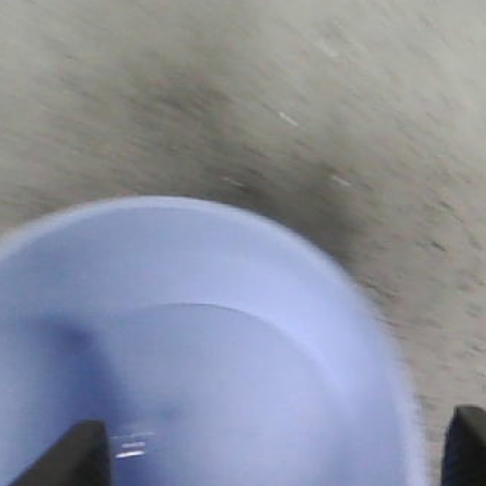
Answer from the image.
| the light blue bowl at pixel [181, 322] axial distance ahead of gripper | 121 mm |
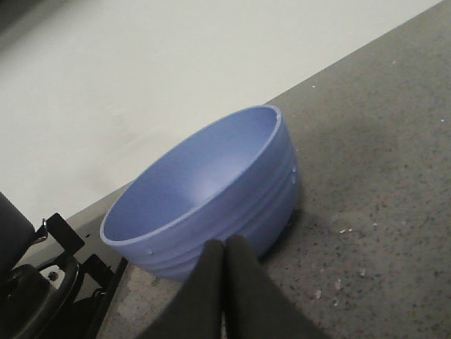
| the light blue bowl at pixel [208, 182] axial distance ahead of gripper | 205 mm |
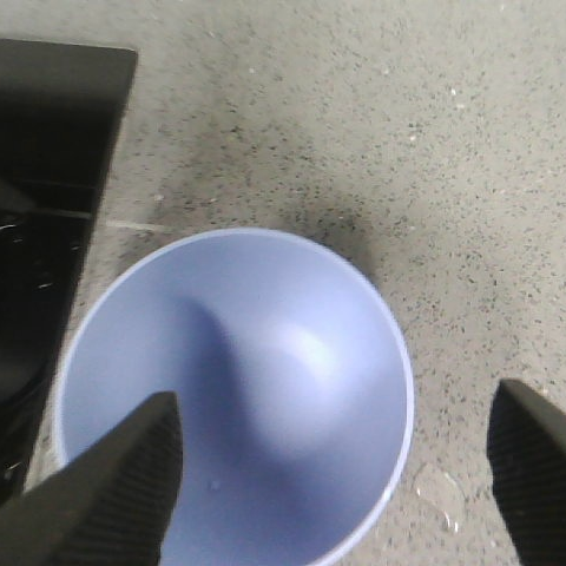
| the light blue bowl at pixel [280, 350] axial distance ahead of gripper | 174 mm |
